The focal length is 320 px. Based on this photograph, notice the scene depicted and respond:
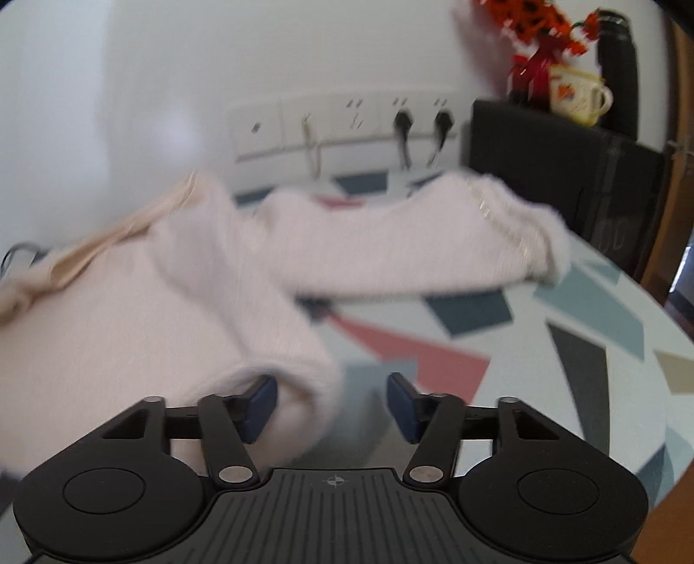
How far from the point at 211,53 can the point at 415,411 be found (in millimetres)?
553

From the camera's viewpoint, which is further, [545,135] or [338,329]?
[545,135]

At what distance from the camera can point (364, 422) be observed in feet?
0.58

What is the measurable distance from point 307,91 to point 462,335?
0.45 m

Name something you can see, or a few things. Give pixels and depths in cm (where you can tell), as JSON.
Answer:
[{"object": "black cabinet", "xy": [564, 173], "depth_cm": 33.9}, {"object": "wall socket strip", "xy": [347, 117], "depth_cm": 49.0}, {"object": "sweater", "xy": [152, 304]}, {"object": "table", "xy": [586, 313], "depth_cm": 22.2}]

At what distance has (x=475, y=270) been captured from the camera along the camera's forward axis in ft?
0.89

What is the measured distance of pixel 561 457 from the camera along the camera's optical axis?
0.05 meters

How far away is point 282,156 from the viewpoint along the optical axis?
0.51m

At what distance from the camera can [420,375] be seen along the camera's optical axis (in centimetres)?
20.0

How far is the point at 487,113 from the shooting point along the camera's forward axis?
44.6cm

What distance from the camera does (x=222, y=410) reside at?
0.08 meters

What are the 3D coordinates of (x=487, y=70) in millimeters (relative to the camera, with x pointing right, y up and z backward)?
(317, 455, -468)

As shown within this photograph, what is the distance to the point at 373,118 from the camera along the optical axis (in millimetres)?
499

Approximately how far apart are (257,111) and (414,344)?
1.466 feet

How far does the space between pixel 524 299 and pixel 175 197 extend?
0.42 meters

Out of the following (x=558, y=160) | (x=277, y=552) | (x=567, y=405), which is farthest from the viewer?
(x=558, y=160)

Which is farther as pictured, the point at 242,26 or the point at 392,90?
the point at 392,90

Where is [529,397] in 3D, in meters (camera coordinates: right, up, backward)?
(0.129, -0.065, -0.172)
